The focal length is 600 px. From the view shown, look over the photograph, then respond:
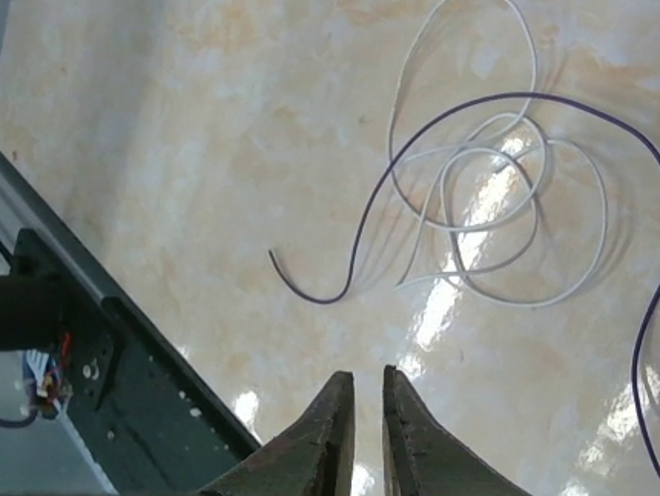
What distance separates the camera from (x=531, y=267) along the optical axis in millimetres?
247

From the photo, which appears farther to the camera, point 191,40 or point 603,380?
point 191,40

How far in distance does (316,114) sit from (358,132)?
33 millimetres

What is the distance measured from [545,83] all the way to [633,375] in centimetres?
12.3

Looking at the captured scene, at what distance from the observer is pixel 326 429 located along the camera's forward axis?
0.10 m

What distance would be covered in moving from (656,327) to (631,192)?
0.05 m

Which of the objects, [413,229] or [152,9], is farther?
[152,9]

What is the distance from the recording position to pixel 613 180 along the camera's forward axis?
22.7 centimetres

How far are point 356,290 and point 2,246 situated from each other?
42.2cm

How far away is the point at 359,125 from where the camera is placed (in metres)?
0.32

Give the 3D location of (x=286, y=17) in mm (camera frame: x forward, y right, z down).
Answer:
(360, -24, -132)

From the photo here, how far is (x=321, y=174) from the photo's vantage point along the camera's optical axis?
334mm

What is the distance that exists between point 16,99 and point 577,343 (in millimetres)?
591

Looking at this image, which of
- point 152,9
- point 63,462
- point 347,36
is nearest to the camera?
point 347,36

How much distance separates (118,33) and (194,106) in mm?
123

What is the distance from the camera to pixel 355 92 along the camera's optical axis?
32.0 cm

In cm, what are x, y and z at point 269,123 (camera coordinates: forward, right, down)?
(36.6, -3.5, -7.3)

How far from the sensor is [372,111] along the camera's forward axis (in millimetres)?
312

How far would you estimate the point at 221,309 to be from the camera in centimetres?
39.0

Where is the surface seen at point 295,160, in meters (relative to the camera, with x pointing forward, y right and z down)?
(0.349, -0.019, -0.049)

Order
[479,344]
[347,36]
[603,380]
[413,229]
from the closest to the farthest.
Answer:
[603,380] < [479,344] < [413,229] < [347,36]

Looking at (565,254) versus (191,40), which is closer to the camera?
(565,254)

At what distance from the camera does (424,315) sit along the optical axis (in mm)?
284
